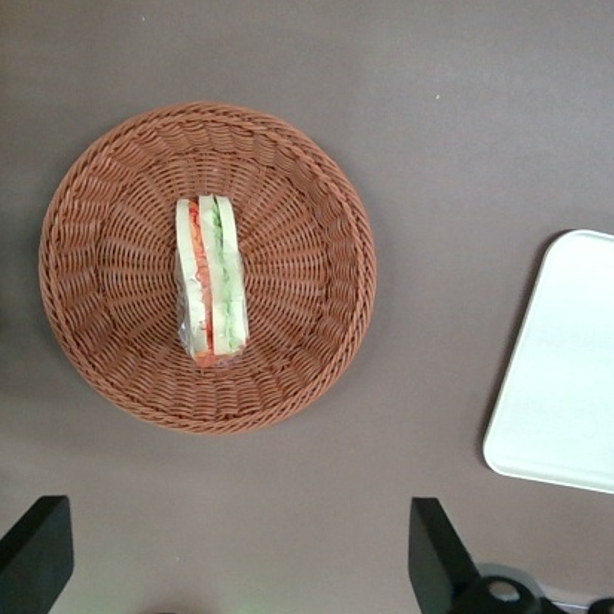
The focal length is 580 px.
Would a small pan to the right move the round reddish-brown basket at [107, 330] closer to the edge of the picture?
yes
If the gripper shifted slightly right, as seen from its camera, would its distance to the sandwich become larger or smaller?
larger
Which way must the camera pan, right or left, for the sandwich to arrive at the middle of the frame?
left
